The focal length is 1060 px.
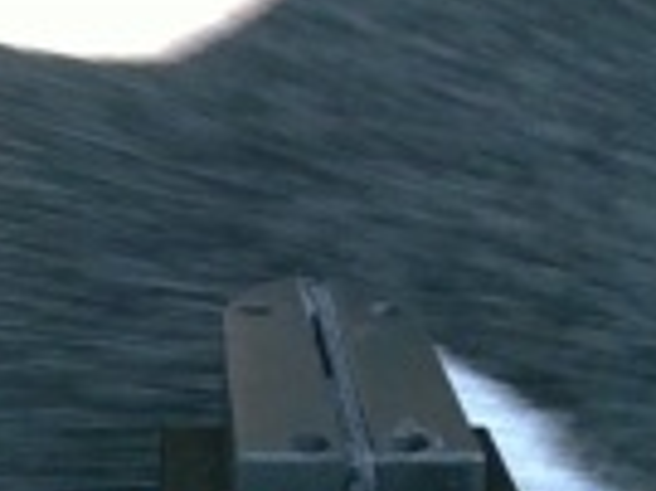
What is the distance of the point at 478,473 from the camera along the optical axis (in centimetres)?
7.9

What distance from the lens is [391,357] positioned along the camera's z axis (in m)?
0.092

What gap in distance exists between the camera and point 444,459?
7.8 centimetres

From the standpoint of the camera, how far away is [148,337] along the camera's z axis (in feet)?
0.434

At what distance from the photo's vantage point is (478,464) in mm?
78
